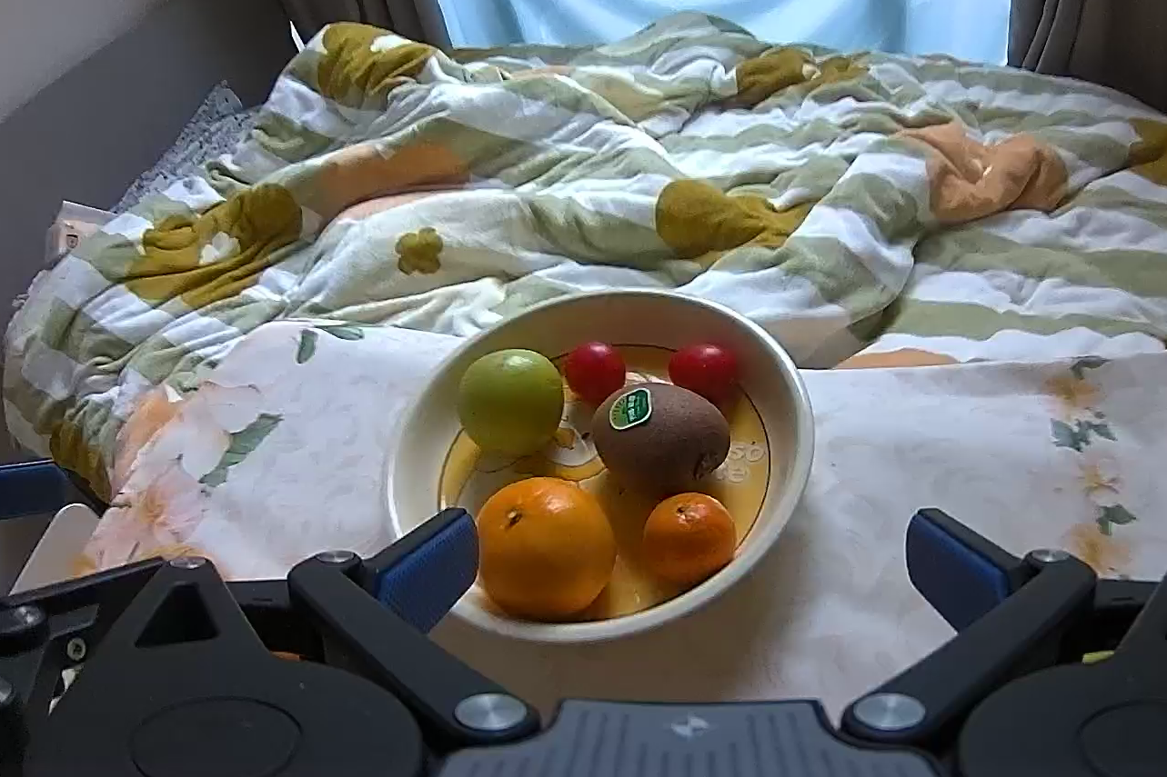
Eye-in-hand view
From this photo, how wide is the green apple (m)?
Approx. 0.051 meters
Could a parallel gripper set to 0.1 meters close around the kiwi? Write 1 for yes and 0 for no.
1
